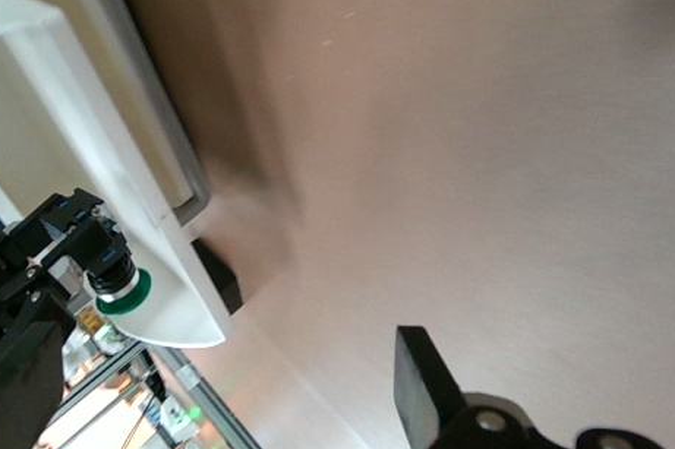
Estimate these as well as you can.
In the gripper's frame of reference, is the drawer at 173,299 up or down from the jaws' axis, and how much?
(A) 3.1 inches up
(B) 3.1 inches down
(B) 3.1 inches down
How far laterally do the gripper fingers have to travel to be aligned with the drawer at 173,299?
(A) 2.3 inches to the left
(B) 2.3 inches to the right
(A) 2.3 inches to the left
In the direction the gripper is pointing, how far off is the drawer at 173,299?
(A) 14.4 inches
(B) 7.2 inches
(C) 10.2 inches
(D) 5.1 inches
(C) 10.2 inches
